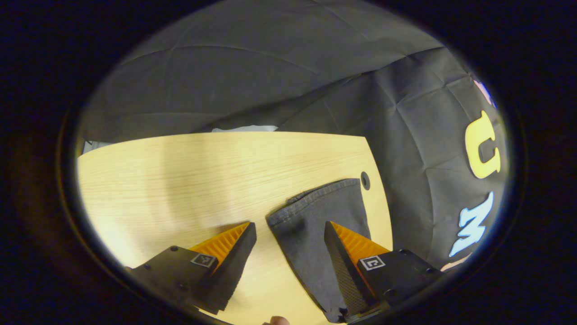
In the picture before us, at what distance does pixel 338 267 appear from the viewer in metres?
0.077

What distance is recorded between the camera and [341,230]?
117mm

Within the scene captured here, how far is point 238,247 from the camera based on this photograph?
90 mm

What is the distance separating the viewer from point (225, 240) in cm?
9.5

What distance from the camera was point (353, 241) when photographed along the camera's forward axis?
0.307 ft

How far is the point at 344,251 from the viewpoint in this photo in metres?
0.082

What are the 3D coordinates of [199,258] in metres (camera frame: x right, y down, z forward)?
(-0.053, 0.063, 0.056)

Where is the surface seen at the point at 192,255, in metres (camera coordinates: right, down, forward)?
(-0.059, 0.063, 0.057)

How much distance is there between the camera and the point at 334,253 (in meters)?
0.094

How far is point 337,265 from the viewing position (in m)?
0.081

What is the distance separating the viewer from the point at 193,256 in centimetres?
5.7
